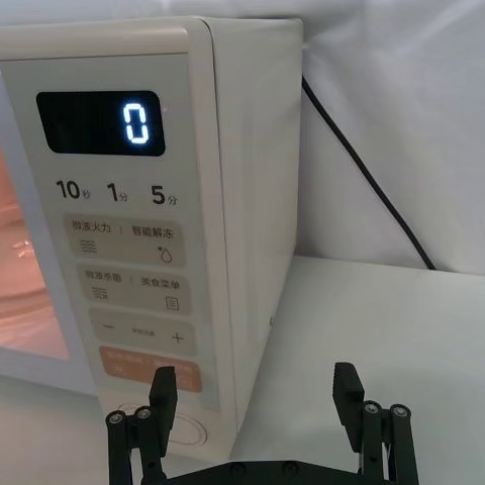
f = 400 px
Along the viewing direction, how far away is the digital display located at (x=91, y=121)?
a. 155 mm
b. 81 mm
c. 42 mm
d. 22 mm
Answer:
a
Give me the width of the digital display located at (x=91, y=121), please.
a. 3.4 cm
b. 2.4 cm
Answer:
b
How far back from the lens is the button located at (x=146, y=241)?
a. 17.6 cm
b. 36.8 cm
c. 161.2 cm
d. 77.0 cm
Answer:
a
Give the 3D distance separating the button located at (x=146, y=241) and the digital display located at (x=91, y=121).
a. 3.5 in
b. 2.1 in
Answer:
b
